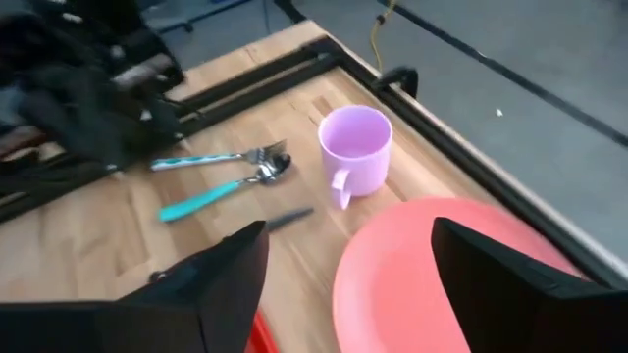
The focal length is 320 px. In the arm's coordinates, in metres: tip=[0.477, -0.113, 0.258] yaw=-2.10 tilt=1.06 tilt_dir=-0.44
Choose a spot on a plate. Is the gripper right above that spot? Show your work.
Plate: at (393, 313)
Spot straight below the gripper: below the image
Error right in the image ≈ 0.024 m
Error up in the image ≈ 0.046 m
Image right, in the arm's axes = (cos(yaw), sin(yaw)) = (cos(-2.10), sin(-2.10)) = (-0.505, -0.863)
Image up, in the arm's axes = (-sin(yaw), cos(yaw)) = (0.863, -0.505)
Move = error right × image right + error up × image up = 0.024 × (-0.505, -0.863) + 0.046 × (0.863, -0.505) = (0.028, -0.044) m
Goal = tip + move = (0.477, -0.113) + (0.028, -0.044) = (0.505, -0.157) m
Length of the move = √(0.028² + (-0.044)²) = 0.052 m
Lined up (within 0.02 m)? 0.052 ≥ 0.02, so no
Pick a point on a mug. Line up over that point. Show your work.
Mug: at (356, 127)
Spot straight below the gripper: below the image
Error right in the image ≈ 0.006 m
Error up in the image ≈ 0.254 m
Image right, in the arm's axes = (cos(yaw), sin(yaw)) = (cos(-2.10), sin(-2.10)) = (-0.505, -0.863)
Image up, in the arm's axes = (-sin(yaw), cos(yaw)) = (0.863, -0.505)
Move = error right × image right + error up × image up = 0.006 × (-0.505, -0.863) + 0.254 × (0.863, -0.505) = (0.216, -0.133) m
Goal = tip + move = (0.477, -0.113) + (0.216, -0.133) = (0.693, -0.246) m
Length of the move = √(0.216² + (-0.133)²) = 0.254 m
Lined up already (within 0.02 m)? 0.254 ≥ 0.02, so no
